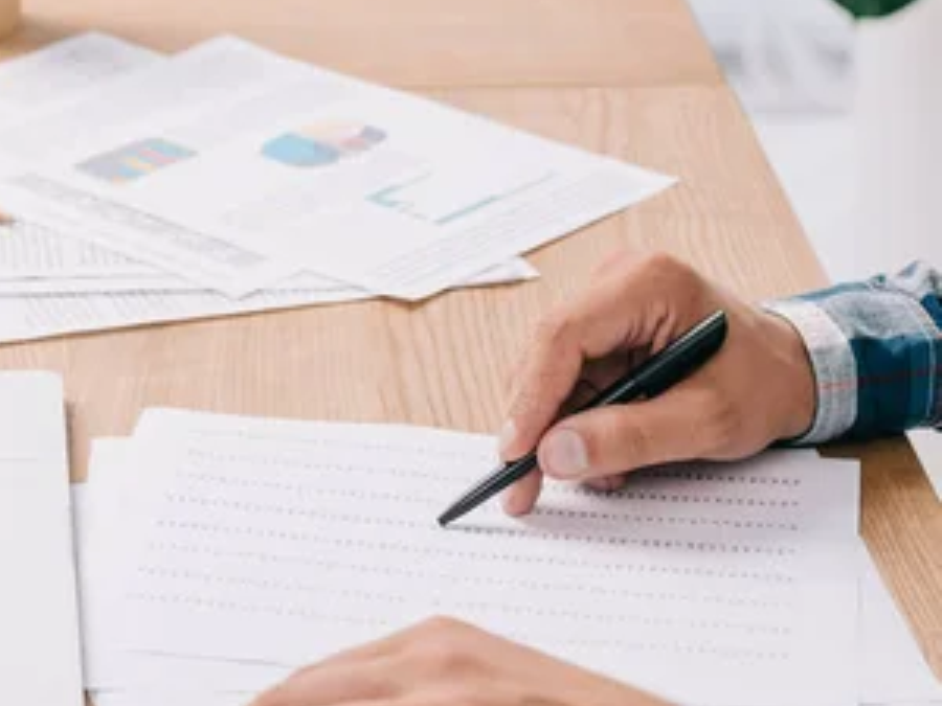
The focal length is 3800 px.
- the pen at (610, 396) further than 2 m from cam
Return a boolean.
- false
